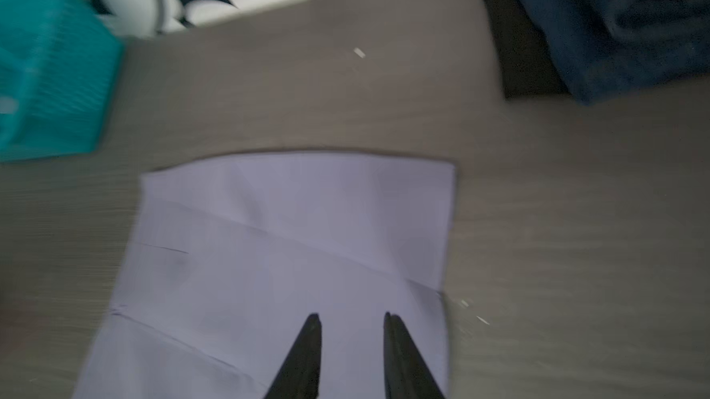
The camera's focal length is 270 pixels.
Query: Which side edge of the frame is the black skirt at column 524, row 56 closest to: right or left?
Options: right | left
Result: right
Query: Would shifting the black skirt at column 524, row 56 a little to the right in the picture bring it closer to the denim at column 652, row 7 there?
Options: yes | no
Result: yes
